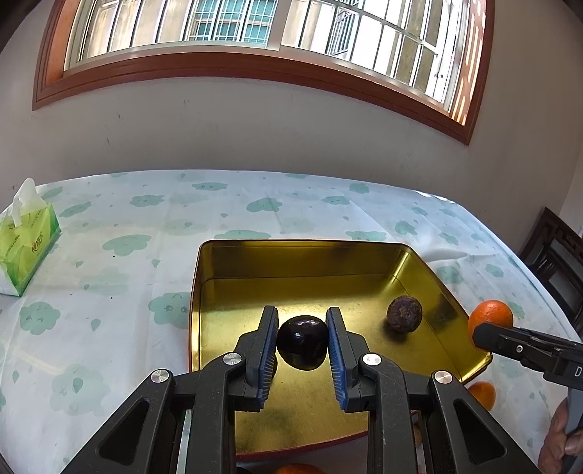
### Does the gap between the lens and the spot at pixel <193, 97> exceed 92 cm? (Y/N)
N.

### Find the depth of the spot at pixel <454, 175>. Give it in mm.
I'd estimate 784 mm.

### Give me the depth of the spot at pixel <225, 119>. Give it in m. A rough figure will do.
About 0.54 m from the camera.

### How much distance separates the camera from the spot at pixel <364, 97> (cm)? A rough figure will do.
The depth is 57 cm.

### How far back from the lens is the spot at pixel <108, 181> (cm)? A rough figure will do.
Around 39 cm.

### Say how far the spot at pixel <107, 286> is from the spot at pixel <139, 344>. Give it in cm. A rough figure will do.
I get 9 cm.

